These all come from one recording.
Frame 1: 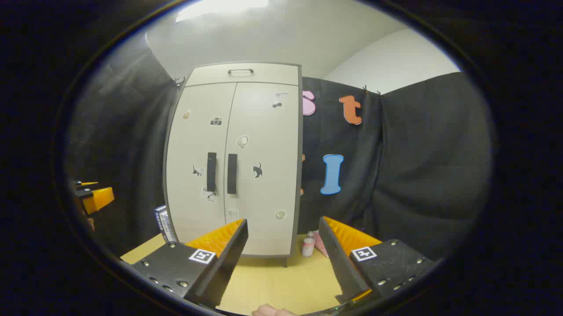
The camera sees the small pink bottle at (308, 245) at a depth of 25in.
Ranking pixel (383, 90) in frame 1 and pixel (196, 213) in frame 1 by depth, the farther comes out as pixel (383, 90) in frame 1.
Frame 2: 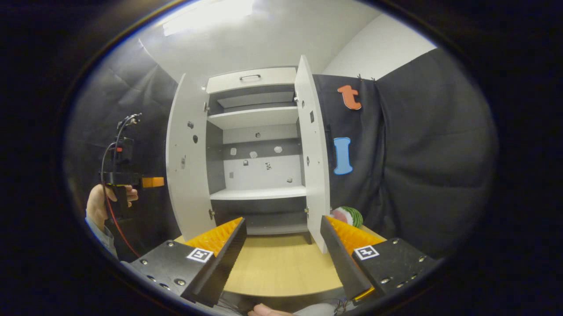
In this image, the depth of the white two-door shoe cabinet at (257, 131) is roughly 36in.
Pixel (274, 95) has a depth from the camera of 30in.
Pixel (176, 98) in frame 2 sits 13in from the camera.
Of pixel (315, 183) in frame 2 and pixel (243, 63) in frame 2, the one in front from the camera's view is pixel (315, 183) in frame 2.
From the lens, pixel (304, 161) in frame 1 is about 36in away.
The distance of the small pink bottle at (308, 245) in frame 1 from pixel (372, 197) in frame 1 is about 27in.
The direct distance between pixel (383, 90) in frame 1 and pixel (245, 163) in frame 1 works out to 56in.
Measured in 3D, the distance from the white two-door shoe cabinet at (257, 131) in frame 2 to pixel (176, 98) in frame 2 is 24in.
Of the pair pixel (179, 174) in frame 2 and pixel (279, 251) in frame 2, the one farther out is pixel (279, 251) in frame 2.
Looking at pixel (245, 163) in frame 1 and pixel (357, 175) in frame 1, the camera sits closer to pixel (245, 163) in frame 1.
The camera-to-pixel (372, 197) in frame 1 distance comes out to 37in.
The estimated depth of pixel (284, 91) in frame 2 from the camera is 28in.
